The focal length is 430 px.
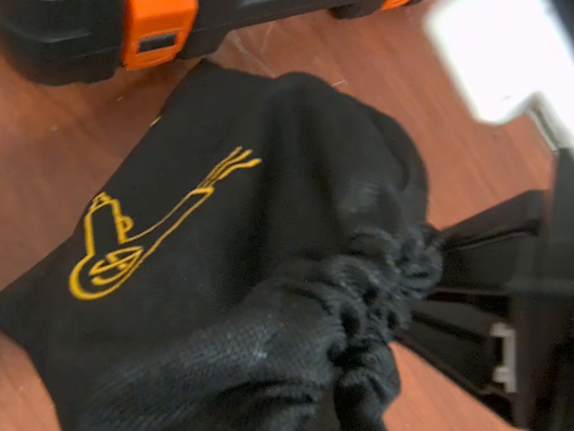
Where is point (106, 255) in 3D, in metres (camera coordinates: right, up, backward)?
(-0.071, -0.015, -0.167)

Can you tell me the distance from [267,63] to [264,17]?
1.64 inches

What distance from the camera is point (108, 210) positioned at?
0.187 meters

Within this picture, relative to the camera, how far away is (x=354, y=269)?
0.110 meters

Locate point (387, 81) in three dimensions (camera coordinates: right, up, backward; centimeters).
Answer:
(8.4, 10.4, -38.8)

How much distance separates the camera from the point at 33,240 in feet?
0.741

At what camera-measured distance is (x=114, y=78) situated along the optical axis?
277 millimetres

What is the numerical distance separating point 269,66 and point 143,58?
10.4 cm

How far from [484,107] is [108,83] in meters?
0.239

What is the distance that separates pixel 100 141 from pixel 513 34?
8.99 inches

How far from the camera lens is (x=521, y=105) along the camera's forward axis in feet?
0.321

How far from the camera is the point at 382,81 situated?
384 mm

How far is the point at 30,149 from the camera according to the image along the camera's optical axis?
24.1 centimetres

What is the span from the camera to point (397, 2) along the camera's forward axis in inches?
15.21

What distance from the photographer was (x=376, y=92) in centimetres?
37.7

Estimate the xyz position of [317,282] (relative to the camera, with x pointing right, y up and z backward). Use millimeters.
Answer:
(7, -16, -106)
